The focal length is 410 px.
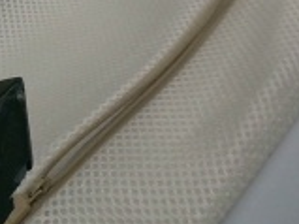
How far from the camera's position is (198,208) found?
170mm

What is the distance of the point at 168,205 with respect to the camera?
0.567 ft

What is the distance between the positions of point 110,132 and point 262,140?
0.233ft

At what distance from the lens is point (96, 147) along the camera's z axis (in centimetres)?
19.4

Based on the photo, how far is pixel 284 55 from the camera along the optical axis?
7.92 inches

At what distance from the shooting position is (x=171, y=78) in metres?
0.210

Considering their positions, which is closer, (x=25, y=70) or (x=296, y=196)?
(x=296, y=196)

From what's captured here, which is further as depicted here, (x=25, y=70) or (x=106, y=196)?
(x=25, y=70)

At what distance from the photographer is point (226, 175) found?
175mm

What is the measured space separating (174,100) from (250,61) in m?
0.045

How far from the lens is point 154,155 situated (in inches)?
7.37

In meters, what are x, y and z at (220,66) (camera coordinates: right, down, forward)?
(0.037, -0.023, 0.207)

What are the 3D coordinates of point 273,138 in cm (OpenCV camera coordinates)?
(5.6, 1.2, 18.3)

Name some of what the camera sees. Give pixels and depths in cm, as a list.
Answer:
- bag (93, 23): 25.5 cm

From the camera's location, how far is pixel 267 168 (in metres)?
0.180

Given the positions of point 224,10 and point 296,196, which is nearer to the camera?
point 296,196
